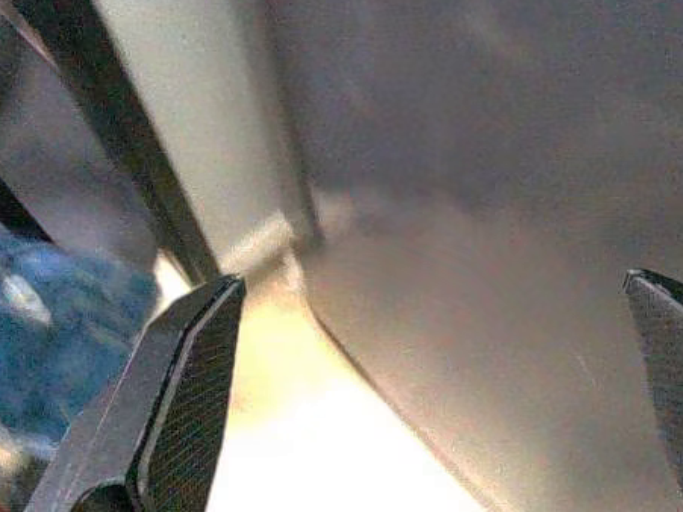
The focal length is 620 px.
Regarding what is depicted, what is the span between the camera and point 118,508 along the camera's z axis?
0.070 meters

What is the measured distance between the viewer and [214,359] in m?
0.095

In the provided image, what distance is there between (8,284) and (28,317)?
0.049m

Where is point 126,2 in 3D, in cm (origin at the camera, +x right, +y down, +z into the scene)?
(-19.6, -23.2, 55.7)

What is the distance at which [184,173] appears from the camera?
0.755m

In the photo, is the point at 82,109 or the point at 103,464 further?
the point at 82,109

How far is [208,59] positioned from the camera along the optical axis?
2.155ft

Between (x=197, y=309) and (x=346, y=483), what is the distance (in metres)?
0.744

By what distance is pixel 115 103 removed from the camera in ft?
2.098

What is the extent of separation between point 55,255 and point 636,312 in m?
0.842

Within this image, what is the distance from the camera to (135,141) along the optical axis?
68.8cm

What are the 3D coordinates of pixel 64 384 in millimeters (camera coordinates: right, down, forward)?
(-356, 164, 822)

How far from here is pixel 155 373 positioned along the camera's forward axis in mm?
84

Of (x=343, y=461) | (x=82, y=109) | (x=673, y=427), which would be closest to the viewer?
(x=673, y=427)

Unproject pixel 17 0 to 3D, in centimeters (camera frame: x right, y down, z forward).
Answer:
(-30.1, -23.8, 57.2)

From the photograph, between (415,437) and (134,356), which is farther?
(415,437)

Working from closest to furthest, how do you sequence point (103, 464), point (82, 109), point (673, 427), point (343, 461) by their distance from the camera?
point (103, 464) < point (673, 427) < point (82, 109) < point (343, 461)

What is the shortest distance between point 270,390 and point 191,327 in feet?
2.624

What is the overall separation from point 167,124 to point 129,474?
661 millimetres

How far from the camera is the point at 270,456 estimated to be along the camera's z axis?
820 mm

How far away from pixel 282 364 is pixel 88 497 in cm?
83.3

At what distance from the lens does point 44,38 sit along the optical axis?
590mm

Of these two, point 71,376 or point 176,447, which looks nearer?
point 176,447
